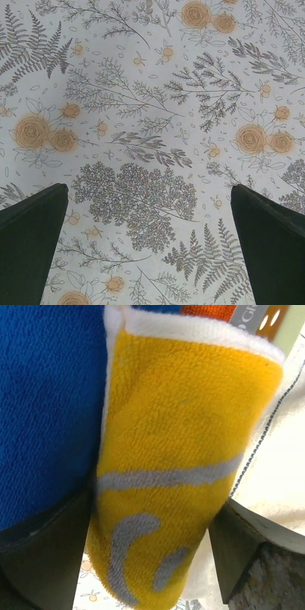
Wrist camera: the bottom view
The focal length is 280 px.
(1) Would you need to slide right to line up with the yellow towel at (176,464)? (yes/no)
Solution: yes
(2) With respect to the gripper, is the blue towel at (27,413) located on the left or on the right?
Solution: Hmm, left.
